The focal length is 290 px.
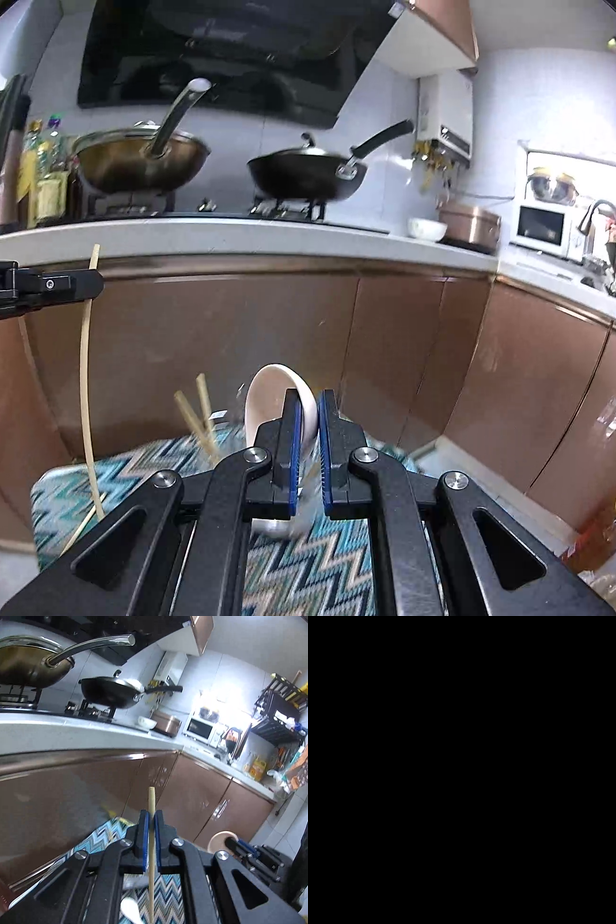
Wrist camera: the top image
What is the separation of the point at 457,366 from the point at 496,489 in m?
0.530

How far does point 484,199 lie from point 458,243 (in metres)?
0.398

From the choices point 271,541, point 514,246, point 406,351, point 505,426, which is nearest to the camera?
point 271,541

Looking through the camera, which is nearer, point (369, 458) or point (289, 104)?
point (369, 458)

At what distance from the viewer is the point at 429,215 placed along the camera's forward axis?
1391mm

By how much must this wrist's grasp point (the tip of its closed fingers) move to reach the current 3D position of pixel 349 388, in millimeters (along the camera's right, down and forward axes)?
(90, 134, 493)

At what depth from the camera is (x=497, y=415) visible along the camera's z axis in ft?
2.673

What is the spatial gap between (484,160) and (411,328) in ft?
4.194

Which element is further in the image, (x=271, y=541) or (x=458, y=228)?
(x=458, y=228)

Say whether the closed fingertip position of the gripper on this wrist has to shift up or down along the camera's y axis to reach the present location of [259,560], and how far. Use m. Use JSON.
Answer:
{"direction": "down", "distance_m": 0.246}

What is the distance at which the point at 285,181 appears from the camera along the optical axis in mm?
660

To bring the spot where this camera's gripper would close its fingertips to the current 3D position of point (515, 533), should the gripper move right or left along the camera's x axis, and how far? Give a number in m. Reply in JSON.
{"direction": "right", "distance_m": 0.047}

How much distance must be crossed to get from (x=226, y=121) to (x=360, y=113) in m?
0.587

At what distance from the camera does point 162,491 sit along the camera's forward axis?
58 mm

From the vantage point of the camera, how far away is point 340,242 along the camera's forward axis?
477 mm

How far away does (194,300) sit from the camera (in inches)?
15.43

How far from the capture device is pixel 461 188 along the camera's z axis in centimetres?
138.6

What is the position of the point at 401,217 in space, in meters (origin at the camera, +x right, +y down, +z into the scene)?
(0.442, -0.432, 1.301)

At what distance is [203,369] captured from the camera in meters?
0.430

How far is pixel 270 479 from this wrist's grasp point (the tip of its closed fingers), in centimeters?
5.8

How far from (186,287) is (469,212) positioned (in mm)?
1247

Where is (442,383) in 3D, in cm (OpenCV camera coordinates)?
(44.0, 24.2, 85.8)

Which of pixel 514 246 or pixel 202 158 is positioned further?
pixel 514 246

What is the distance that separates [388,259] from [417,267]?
0.104 m

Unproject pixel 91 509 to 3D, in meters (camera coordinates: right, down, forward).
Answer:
(-0.284, 0.256, 0.230)

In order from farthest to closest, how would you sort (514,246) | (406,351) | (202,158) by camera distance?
(514,246) → (406,351) → (202,158)

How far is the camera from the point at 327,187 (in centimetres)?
66.5
